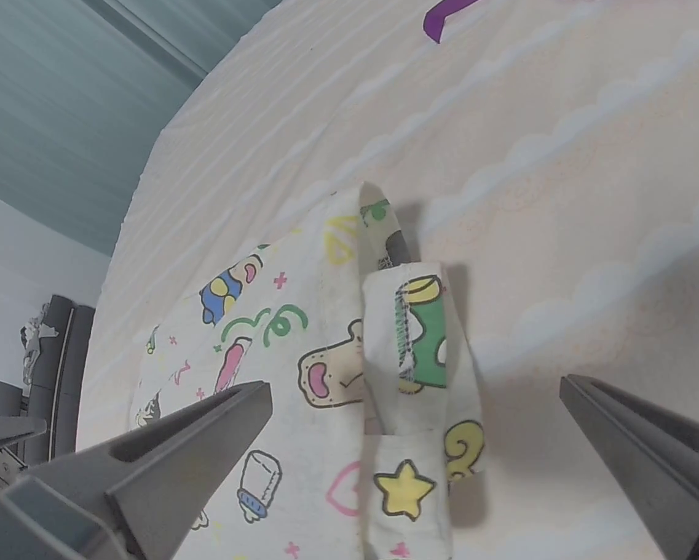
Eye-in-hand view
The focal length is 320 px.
Find the depth of the surface at (500, 327). (in cm) -> roughly 12.2 centimeters
I'd like the distance from the camera to the surface at (625, 68). (in cm) -> roughly 10.2 centimeters
What depth does the camera see the surface at (646, 365) at? (in cm) -> roughly 8.0 centimeters
Guess how far the surface at (671, 82) is from the lens. (in cm) -> roughly 8.5 centimeters
How far does the camera sit from the surface at (644, 343)? (in cm) -> roughly 8.2 centimeters
How far is the surface at (671, 82) to the surface at (406, 389)? (in cm) -> roughly 19.0 centimeters
depth from camera for the surface at (441, 372)
(in cm) -> roughly 12.0 centimeters
